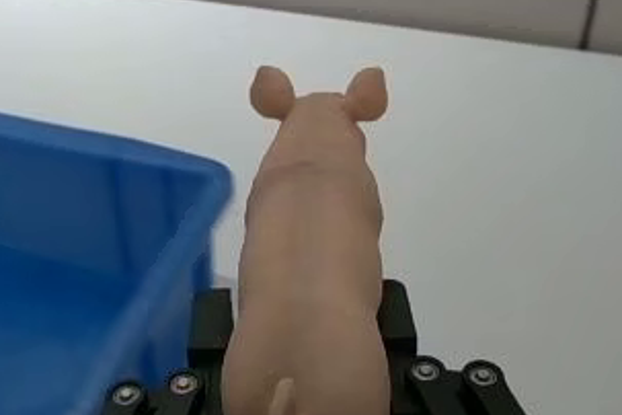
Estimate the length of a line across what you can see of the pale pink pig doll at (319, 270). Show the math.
Actual size ≈ 2.7 cm
Opposite edges: (241, 269), (380, 272)
Size in the image = √((380 - 241)² + (272 - 269)²) = 139 px
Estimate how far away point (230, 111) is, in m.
0.481
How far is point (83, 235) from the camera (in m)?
0.358
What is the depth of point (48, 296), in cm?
35.5
